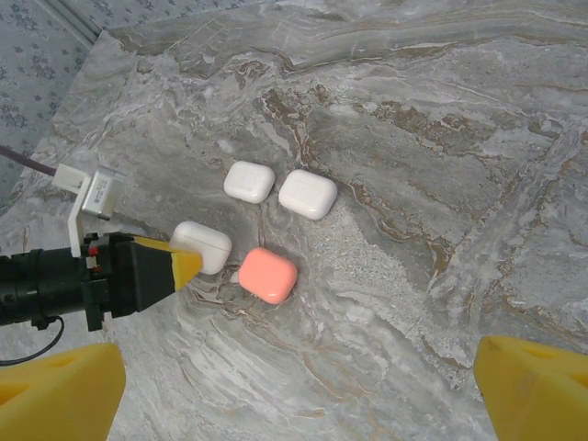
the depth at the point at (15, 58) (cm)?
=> Looks like 66.3 centimetres.
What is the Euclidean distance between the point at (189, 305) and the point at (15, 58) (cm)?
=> That's roughly 62.9 centimetres.
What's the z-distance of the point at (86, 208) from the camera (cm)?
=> The point at (86, 208) sits about 29.1 centimetres away.
